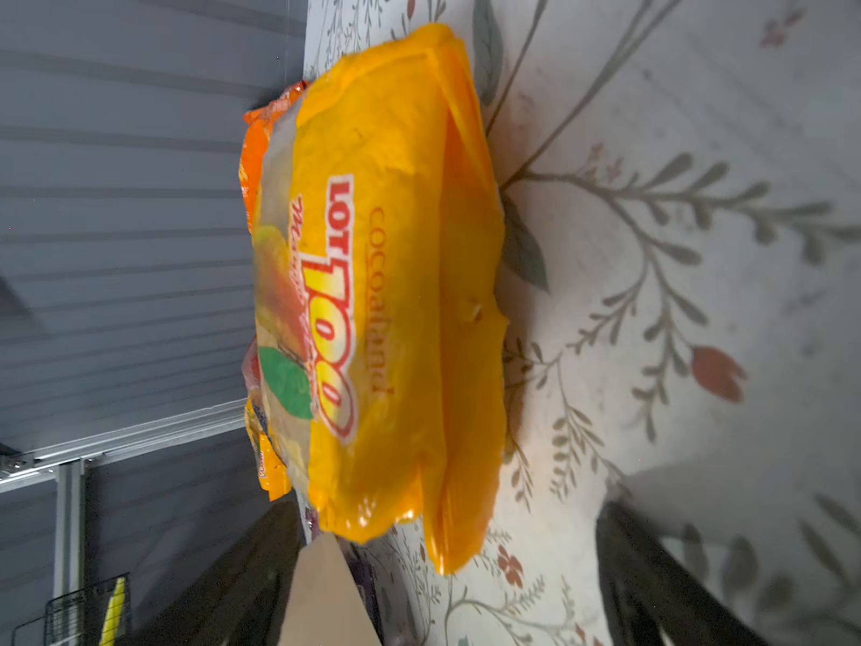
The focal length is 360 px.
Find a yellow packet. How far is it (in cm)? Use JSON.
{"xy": [395, 211], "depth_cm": 8.8}
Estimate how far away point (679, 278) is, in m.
0.071
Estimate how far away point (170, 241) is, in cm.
42.0
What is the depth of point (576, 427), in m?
0.099
